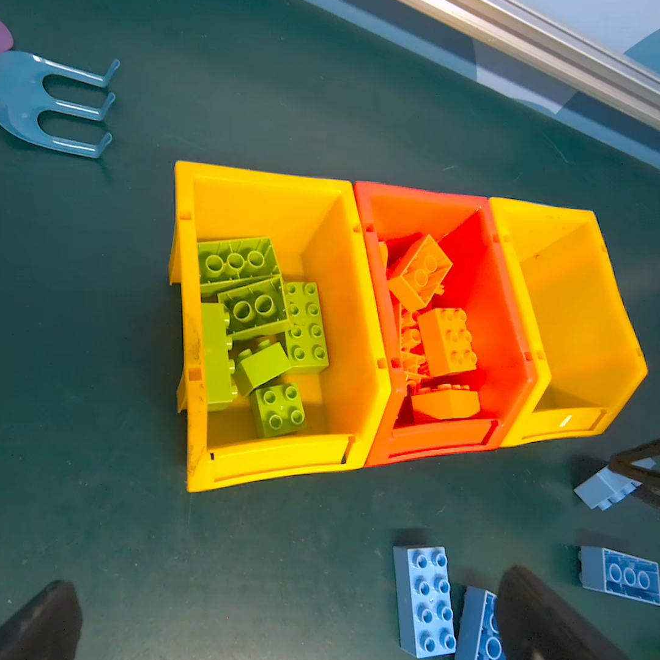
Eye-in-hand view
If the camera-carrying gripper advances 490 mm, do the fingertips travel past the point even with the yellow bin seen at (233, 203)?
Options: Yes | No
Yes
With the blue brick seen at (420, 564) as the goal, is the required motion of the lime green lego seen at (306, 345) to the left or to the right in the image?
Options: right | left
right
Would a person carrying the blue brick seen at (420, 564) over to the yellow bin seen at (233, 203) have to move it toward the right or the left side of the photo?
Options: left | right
left
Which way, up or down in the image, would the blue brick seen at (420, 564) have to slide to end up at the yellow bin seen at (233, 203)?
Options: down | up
up
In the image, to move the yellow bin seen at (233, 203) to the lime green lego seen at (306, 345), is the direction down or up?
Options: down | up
down
